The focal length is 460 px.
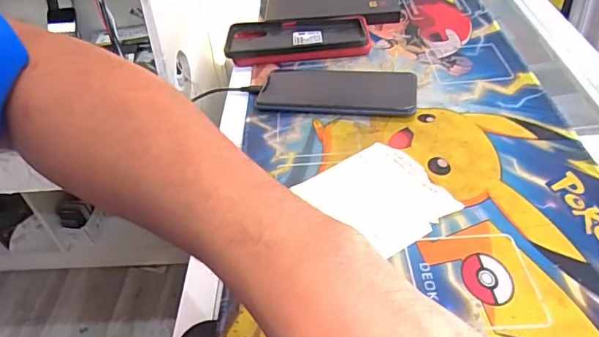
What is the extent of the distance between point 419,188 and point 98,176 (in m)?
0.245

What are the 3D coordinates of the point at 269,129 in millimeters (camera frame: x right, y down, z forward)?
(-29, -38, 454)

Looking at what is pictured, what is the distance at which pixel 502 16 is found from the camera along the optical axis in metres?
1.069

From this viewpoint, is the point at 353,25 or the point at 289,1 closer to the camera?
the point at 353,25

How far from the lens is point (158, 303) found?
4.949ft

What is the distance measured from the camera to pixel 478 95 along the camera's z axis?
46.1cm

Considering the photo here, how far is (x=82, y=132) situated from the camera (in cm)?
21.7

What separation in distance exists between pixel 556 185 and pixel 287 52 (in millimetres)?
308

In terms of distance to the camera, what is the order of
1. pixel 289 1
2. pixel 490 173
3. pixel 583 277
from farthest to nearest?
pixel 289 1 > pixel 490 173 > pixel 583 277

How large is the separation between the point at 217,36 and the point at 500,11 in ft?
2.250

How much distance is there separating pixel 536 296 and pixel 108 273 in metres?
1.596

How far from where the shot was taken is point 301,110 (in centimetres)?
46.0

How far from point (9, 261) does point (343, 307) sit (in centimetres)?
179.5

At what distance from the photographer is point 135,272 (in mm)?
1621

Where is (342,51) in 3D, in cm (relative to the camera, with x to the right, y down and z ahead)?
(4.9, -13.5, 53.1)

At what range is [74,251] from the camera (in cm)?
161.0

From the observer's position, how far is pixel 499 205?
0.360 meters

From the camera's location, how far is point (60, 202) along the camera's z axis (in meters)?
1.486

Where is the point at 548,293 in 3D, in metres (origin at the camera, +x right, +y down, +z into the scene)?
(0.159, 0.080, 0.299)

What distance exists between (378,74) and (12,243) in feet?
5.156

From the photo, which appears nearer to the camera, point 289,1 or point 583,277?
point 583,277

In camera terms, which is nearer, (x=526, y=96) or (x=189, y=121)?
(x=189, y=121)

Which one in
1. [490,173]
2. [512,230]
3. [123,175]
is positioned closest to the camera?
[123,175]
